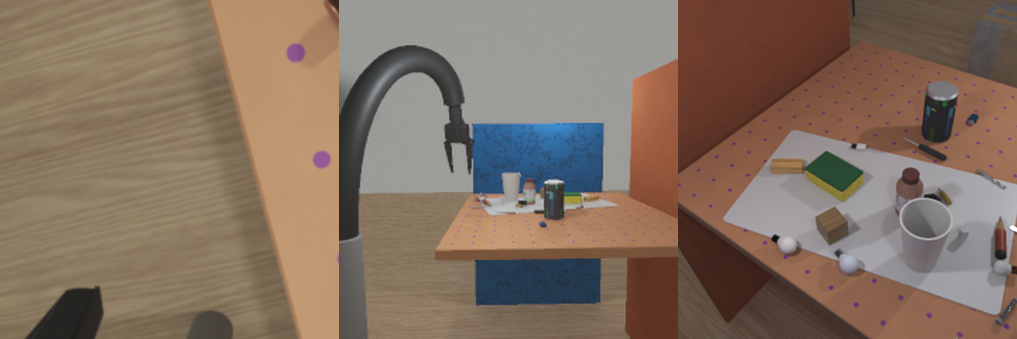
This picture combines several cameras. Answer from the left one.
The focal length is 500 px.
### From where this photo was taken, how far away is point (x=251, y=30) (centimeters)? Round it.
23 centimeters

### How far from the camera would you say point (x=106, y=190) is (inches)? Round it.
41 inches

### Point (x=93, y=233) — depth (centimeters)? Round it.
105 centimeters

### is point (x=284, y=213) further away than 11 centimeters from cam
Yes

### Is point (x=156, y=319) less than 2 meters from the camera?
Yes

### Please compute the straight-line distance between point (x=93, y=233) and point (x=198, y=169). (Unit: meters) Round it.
0.26 meters

